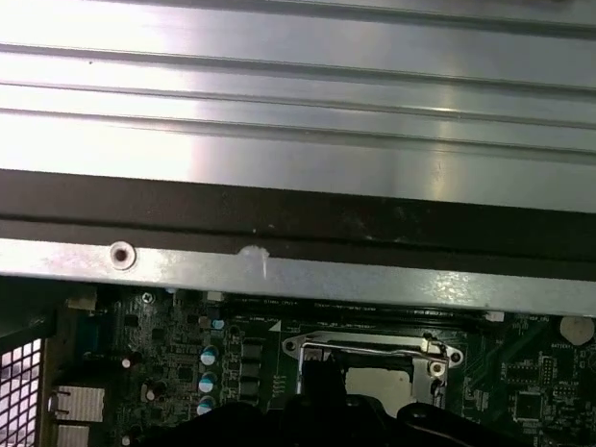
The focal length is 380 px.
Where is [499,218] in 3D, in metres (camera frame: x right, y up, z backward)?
(0.035, 0.001, -0.065)

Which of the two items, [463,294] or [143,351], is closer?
[463,294]

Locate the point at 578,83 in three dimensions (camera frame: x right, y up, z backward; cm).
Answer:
(17.7, 8.9, -23.8)

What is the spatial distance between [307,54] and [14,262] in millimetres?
213

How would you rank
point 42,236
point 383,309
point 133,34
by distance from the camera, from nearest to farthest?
point 42,236, point 383,309, point 133,34

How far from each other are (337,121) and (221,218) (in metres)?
0.193

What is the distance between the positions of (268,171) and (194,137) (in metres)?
0.051

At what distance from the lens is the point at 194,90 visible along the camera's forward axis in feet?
0.779

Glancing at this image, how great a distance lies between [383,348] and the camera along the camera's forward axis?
0.213 meters

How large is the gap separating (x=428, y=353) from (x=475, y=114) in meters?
0.151

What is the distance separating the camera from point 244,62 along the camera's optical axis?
0.777ft

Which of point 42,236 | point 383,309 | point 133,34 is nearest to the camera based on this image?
point 42,236

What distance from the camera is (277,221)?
0.213ft

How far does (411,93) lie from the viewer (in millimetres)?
240

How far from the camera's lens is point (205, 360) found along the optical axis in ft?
0.676

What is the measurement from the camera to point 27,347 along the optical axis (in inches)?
6.59

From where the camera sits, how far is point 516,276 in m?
0.066

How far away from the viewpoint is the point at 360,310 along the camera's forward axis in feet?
0.703

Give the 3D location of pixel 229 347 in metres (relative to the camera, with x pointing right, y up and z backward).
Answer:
(-0.039, -0.070, -0.215)

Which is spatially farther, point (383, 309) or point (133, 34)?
point (133, 34)

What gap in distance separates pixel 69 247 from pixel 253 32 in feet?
0.693

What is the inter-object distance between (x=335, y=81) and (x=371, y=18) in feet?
0.150
